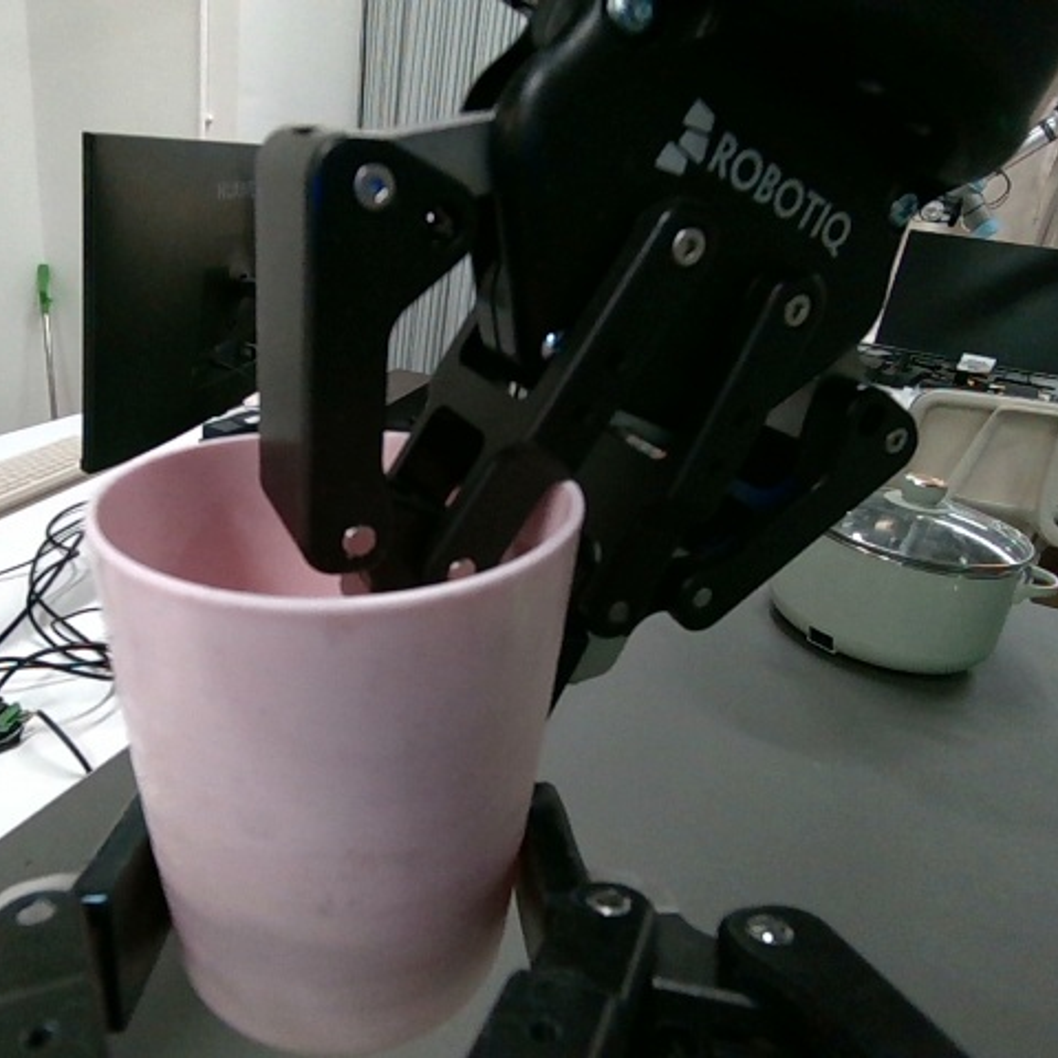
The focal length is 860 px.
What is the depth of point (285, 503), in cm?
12.4
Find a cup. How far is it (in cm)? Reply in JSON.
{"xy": [340, 728], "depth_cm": 9.2}
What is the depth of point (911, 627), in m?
0.878
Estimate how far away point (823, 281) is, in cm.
14.0
